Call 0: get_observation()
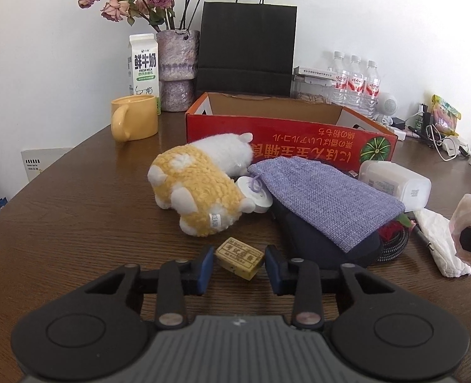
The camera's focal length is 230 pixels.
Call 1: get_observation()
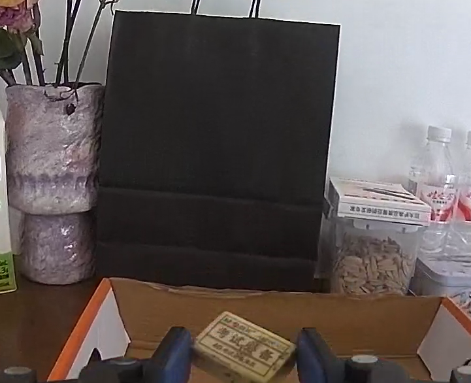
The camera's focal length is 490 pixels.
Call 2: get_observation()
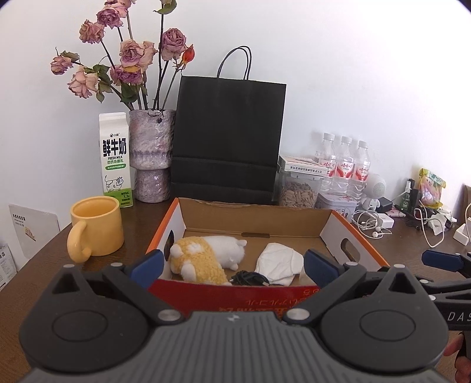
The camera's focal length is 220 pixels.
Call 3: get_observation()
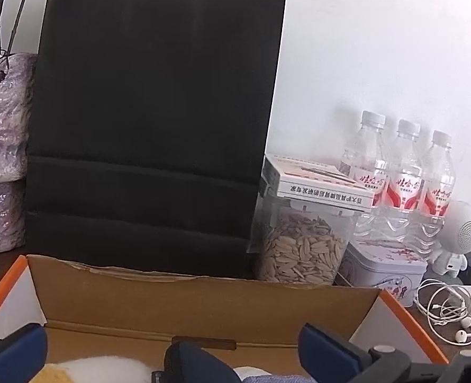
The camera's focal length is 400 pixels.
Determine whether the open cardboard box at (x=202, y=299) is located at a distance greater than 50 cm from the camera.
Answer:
No
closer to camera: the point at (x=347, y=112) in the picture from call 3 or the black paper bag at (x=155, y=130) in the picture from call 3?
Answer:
The black paper bag at (x=155, y=130) in the picture from call 3
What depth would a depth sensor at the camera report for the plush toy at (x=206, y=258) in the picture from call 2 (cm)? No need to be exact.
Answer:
28 cm
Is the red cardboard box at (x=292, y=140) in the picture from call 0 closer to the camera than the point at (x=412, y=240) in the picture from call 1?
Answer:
Yes
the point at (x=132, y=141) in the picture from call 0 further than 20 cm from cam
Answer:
Yes
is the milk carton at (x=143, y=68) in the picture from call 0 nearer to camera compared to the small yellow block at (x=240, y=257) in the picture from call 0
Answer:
No
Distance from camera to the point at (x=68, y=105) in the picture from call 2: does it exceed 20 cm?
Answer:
Yes
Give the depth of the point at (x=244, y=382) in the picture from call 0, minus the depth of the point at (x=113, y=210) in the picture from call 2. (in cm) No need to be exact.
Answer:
-29 cm
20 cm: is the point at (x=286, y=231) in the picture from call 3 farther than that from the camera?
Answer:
Yes
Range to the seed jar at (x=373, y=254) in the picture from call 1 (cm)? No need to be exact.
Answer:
54 cm
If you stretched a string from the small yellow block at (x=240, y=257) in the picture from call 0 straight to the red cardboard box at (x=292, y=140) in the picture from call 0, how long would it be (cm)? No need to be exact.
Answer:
20 cm
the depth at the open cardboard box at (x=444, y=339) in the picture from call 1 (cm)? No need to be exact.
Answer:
41 cm
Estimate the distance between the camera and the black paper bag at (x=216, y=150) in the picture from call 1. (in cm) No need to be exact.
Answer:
53 cm
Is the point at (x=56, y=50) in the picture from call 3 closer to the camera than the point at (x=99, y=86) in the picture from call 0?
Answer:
Yes
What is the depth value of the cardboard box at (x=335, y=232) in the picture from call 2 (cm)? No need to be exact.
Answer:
40 cm
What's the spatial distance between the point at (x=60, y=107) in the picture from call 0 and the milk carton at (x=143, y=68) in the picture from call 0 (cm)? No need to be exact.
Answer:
51 cm
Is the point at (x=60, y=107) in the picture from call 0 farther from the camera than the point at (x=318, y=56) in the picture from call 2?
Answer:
Yes
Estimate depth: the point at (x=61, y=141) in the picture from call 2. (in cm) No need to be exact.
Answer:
59 cm
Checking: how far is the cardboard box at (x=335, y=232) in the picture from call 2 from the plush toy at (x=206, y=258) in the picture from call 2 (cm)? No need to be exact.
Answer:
27 cm
